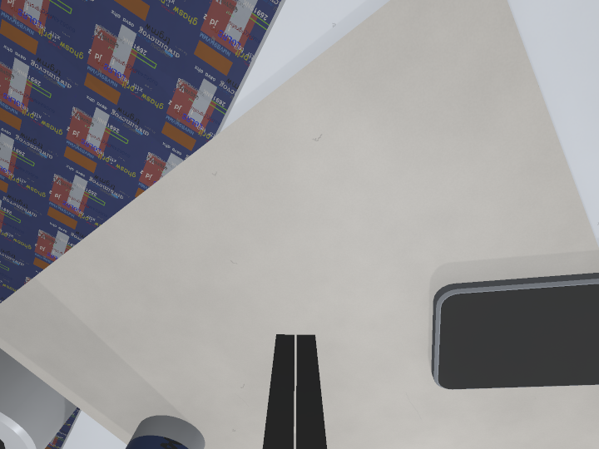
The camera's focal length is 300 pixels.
### In terms of distance from the camera, does pixel (22,78) exceed pixel (583,249)? Reply YES or NO.
YES

### In terms of distance from the camera, does the phone seen at (517,333) exceed pixel (576,86)? Reply YES or NO.
YES

### In terms of distance from the camera, does pixel (179,22) exceed pixel (564,313)? Reply YES or NO.
YES

